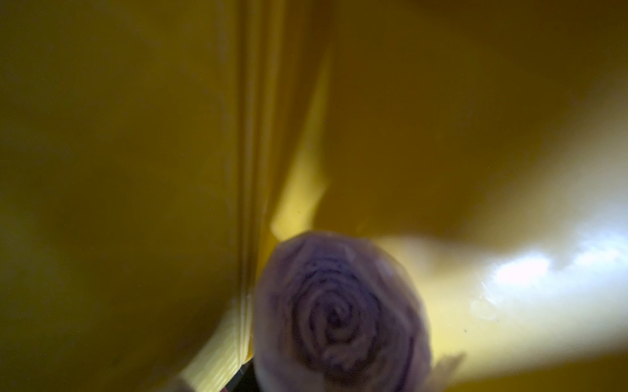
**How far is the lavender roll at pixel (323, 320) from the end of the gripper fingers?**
Around 0.012 metres to the lavender roll at pixel (323, 320).

